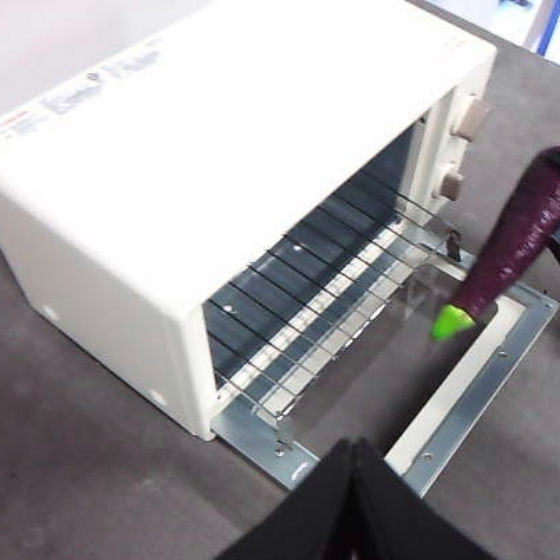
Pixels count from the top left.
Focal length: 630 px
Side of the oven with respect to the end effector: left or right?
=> It's left for the oven.
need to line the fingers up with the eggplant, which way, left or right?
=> Confirmed: right.
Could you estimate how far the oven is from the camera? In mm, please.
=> It's roughly 421 mm from the lens.
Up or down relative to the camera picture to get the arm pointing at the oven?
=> It's up.
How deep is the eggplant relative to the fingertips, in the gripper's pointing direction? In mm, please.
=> 349 mm.
